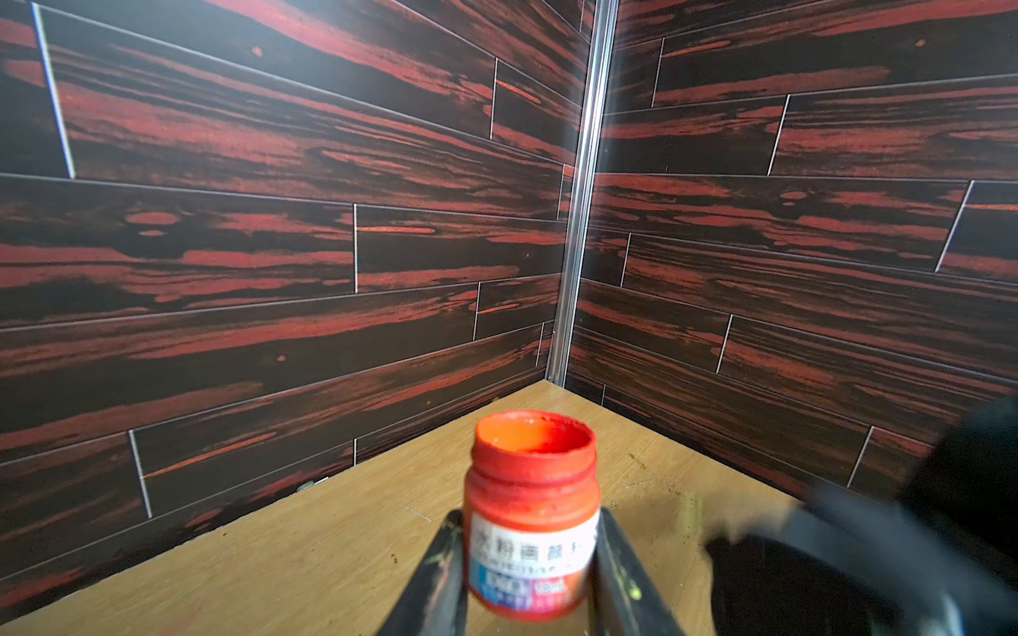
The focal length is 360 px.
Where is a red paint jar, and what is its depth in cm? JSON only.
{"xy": [532, 493], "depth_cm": 7.4}
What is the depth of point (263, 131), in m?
0.36
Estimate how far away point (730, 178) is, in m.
0.62
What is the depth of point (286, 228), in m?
0.40
